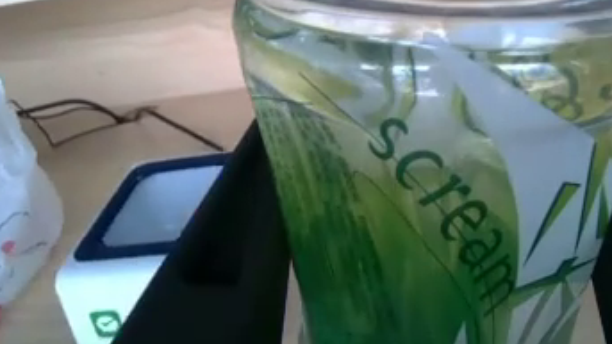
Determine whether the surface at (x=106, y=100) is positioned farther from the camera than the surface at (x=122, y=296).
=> yep
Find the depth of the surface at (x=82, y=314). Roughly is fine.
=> roughly 263 millimeters
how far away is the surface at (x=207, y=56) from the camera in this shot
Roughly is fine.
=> roughly 690 millimeters
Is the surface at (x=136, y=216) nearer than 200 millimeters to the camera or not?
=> nope
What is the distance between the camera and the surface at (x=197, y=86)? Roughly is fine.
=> roughly 712 millimeters
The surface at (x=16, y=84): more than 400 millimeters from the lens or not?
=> yep
